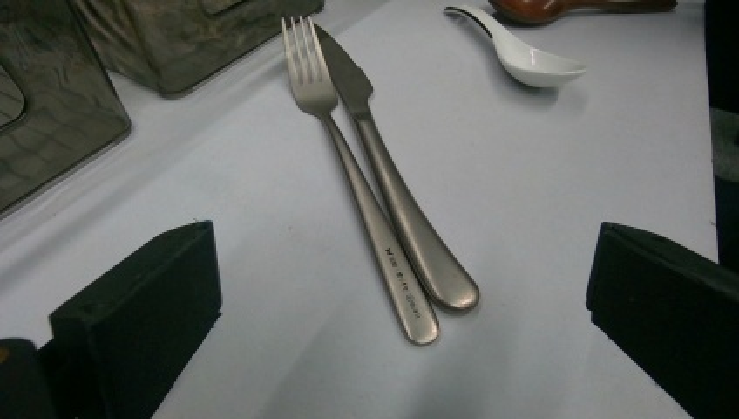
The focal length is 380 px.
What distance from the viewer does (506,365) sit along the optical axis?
0.426 feet

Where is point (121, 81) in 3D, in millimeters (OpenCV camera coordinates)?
(-142, -73, 214)

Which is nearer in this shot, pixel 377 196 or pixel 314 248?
pixel 314 248

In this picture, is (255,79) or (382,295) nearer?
(382,295)

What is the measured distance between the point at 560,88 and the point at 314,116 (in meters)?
0.16

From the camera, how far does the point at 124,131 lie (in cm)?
18.5

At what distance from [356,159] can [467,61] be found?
0.13 metres

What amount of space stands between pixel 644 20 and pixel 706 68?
0.07 metres

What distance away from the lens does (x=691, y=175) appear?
197 mm

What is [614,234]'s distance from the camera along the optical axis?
0.243 feet

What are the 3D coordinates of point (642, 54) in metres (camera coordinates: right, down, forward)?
(0.199, -0.113, 0.274)

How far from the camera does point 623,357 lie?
0.14m

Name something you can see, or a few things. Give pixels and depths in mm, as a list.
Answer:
- steel fork (349, 175): 176 mm

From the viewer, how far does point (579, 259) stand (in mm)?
160

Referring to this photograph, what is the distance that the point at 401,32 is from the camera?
27.4 cm

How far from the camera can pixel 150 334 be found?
6.5 cm

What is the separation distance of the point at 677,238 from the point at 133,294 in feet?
0.69

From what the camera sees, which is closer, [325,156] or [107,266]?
[107,266]
